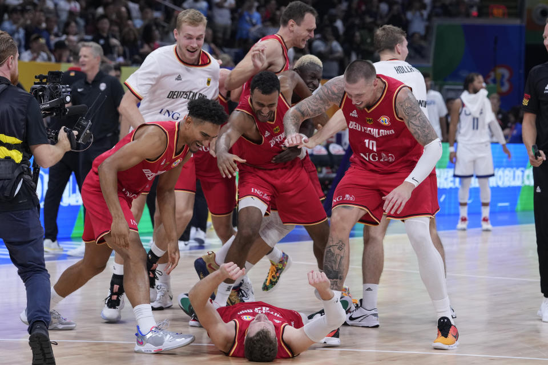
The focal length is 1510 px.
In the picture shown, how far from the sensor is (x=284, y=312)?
31.4 feet

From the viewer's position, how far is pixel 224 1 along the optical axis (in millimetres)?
32781

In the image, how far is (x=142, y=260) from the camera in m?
9.30

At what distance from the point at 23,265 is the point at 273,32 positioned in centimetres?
2374

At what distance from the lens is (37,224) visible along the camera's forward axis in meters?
8.63

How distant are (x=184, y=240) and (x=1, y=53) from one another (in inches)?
407

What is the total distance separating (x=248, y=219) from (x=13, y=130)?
2.94 m

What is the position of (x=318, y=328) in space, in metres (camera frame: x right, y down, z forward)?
(0.26, 0.86, 8.85)

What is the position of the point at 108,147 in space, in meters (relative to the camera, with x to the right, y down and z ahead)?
(-1.94, -0.41, 17.70)

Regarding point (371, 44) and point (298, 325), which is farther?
point (371, 44)

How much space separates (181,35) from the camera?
11.9m

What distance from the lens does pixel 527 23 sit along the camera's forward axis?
143 feet

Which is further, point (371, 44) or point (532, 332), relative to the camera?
point (371, 44)

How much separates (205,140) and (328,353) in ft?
5.06

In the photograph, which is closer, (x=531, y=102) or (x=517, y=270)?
(x=531, y=102)

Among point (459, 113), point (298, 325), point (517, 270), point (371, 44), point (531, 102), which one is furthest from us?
point (371, 44)

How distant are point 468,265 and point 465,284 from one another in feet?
7.38

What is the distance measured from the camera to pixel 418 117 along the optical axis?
32.0 ft

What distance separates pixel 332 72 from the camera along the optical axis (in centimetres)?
3316

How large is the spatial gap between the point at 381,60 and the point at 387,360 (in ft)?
14.2

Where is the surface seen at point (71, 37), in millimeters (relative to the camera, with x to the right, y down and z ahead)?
(-3549, -2548, 26406)

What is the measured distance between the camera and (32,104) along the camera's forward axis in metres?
8.48

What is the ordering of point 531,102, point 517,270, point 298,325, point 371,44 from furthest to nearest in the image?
point 371,44, point 517,270, point 531,102, point 298,325
